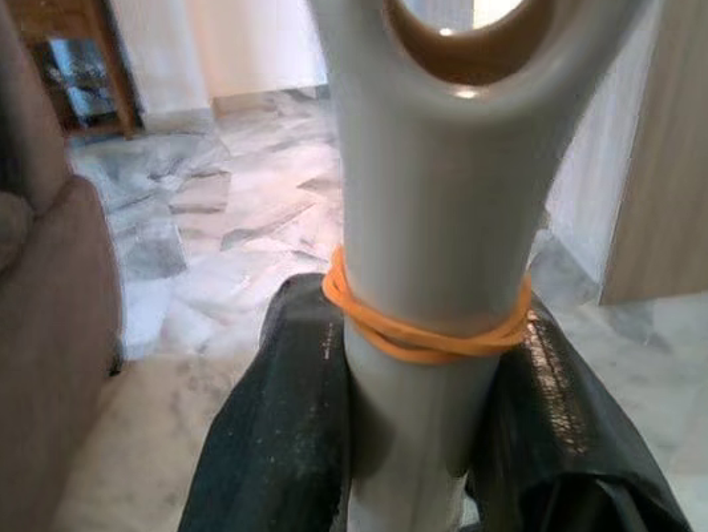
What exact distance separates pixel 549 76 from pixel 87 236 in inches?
44.64

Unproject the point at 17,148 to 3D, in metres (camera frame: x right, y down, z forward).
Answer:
(-0.574, -0.201, 0.934)

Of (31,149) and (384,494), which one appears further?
(31,149)

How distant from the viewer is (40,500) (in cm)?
85.6

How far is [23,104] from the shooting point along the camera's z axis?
950 millimetres

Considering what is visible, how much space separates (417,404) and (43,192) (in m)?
1.074

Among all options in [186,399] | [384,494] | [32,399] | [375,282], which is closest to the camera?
[375,282]

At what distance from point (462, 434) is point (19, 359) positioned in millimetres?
948

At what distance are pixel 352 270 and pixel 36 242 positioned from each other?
1005 millimetres

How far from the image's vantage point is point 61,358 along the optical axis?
3.045 feet

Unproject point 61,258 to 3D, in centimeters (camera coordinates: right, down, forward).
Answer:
(-51.4, -1.3, 96.1)

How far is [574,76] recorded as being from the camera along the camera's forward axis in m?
0.069

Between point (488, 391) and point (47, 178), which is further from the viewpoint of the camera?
point (47, 178)

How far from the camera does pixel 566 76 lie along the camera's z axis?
0.226 ft

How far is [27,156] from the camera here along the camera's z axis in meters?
0.946

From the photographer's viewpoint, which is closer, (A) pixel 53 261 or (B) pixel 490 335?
(B) pixel 490 335

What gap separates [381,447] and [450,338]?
23 mm

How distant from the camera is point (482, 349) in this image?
6.2 centimetres

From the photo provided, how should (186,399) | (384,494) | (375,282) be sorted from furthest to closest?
(186,399)
(384,494)
(375,282)

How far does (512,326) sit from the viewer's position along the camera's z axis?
65mm

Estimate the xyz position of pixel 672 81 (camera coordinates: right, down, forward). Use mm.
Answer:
(627, -362, 1045)

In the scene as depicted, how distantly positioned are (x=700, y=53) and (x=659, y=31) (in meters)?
0.095

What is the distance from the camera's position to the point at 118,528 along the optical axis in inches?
38.88
